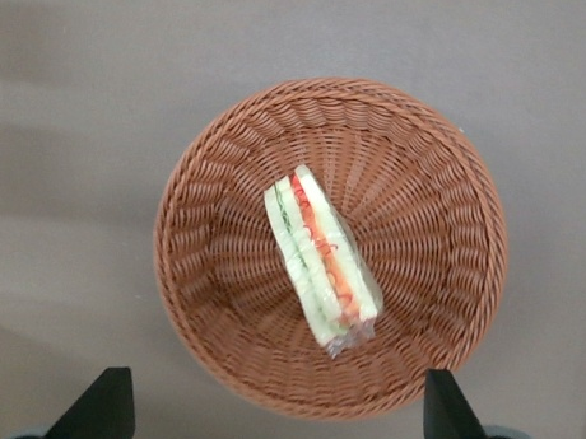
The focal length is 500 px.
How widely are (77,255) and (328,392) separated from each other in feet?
0.892

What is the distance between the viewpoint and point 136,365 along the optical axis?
1.643 ft

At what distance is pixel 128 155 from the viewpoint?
0.465 metres

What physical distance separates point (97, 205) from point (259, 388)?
22.8 cm

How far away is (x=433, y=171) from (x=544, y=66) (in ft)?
0.442

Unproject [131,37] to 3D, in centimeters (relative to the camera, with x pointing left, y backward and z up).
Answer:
(14.3, -44.7, 16.3)

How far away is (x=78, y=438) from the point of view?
0.385ft

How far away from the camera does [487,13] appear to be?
0.416 metres

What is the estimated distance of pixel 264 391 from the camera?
0.439m

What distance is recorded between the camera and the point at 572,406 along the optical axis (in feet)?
1.538

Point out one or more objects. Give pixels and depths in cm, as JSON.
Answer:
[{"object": "round reddish-brown wicker basket", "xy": [443, 172], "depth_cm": 41.1}, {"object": "sandwich", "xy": [322, 264], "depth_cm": 36.3}]

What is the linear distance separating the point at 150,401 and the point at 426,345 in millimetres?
281

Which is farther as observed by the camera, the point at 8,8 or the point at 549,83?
the point at 8,8

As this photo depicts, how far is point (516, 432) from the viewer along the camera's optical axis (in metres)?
0.479

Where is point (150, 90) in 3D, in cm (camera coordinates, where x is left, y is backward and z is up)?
(12.8, -45.3, 11.6)

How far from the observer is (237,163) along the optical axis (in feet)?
1.448

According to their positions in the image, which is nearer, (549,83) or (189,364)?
(549,83)
